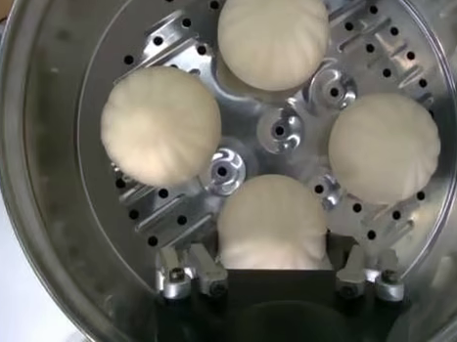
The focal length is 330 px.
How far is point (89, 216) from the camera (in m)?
0.204
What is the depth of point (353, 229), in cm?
24.5
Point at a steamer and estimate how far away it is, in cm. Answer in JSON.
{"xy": [48, 100], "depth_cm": 18.2}
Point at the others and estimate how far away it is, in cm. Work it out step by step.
Pixel: (160, 126)
Opposite edges: (160, 66), (160, 187)
Span in pixels = 187 − 66 = 121 px
Real span ≈ 7.7 cm
Distance from the camera = focal length × real span ÷ span in pixels = 330 × 7.7 ÷ 121 = 21.0 cm
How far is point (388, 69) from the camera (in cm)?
24.1
